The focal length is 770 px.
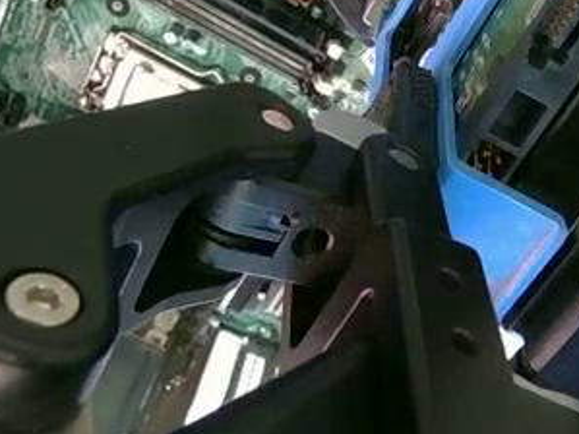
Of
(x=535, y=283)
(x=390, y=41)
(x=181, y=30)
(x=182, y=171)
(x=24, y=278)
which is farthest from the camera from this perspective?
(x=181, y=30)

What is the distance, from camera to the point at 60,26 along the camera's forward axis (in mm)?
421

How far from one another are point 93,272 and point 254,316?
1.415 ft

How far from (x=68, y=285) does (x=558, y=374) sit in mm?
78

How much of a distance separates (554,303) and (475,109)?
0.04m

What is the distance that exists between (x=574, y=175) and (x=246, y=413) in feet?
0.29

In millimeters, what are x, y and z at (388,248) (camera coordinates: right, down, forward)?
(12, 4, 94)

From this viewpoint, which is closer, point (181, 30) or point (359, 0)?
point (359, 0)

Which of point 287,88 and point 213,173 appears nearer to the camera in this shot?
point 213,173

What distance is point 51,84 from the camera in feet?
1.45

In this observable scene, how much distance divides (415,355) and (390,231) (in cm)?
2.1

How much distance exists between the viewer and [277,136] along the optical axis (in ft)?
0.36

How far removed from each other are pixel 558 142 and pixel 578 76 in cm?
1.3

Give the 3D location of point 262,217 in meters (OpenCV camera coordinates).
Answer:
(-0.003, 0.000, 0.109)

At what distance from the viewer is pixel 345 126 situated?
0.420 ft

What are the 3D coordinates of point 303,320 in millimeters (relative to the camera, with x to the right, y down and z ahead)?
(2, 15, 113)

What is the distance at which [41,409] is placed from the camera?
72 mm

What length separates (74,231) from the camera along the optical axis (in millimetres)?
82

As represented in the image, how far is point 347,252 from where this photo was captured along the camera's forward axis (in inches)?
4.45

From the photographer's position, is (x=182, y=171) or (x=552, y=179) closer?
(x=182, y=171)

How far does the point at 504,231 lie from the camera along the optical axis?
0.418 ft

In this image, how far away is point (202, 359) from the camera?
483 mm

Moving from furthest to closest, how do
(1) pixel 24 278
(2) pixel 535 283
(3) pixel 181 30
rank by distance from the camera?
(3) pixel 181 30, (2) pixel 535 283, (1) pixel 24 278
